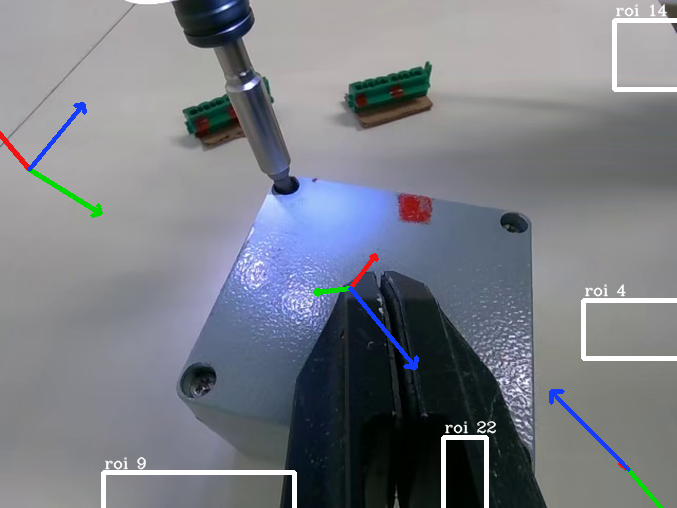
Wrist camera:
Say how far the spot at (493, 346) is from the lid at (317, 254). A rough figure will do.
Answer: 5 cm.
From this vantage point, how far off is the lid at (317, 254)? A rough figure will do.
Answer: 11 cm.
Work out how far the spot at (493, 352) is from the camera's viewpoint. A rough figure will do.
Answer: 9 cm.
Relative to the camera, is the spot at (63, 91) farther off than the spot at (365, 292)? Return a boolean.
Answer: True
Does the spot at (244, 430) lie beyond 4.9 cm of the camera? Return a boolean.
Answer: True
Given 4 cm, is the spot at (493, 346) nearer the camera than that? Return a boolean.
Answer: False
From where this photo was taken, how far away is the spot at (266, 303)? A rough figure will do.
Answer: 10 cm.
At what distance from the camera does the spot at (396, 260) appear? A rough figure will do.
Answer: 10 cm.
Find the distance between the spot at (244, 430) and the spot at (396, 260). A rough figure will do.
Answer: 5 cm.
